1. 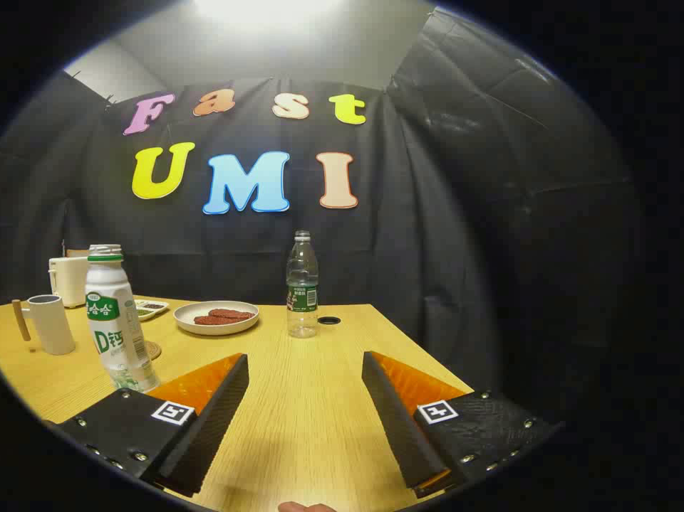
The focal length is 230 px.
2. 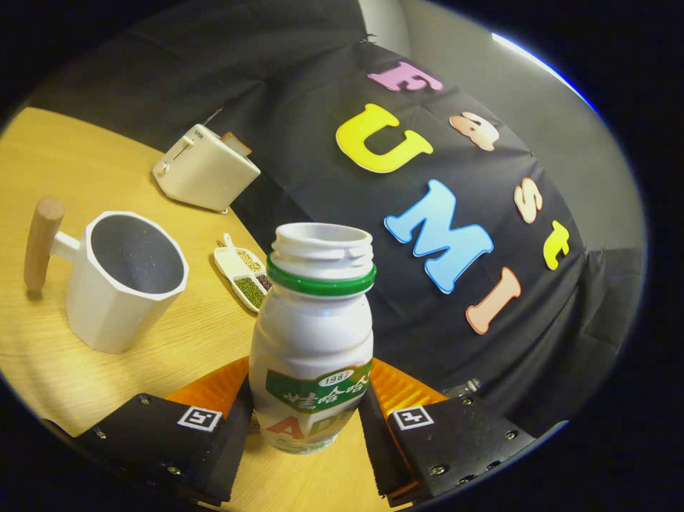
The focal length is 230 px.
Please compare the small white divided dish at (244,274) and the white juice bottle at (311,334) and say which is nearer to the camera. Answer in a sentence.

Pretty sure it's the white juice bottle.

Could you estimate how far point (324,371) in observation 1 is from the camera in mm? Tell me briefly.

280 mm or so.

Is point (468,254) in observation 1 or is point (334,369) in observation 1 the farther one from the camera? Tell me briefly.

Point (468,254) in observation 1, by depth.

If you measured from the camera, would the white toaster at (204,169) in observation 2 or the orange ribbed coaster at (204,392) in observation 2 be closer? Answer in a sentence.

The orange ribbed coaster is the nearer one.

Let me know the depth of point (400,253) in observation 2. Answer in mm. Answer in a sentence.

It's 748 mm away.

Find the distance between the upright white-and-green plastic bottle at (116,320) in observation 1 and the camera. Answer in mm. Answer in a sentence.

Its depth is about 122 mm.

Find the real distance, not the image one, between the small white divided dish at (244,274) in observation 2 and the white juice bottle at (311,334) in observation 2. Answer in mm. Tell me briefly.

Around 351 mm, point to point.

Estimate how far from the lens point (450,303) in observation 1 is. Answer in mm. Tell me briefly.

Estimated at 731 mm.

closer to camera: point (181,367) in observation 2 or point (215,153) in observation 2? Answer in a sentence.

Point (181,367) in observation 2 is closer to the camera.

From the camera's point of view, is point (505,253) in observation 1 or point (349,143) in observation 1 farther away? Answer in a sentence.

I'd go with point (349,143) in observation 1.

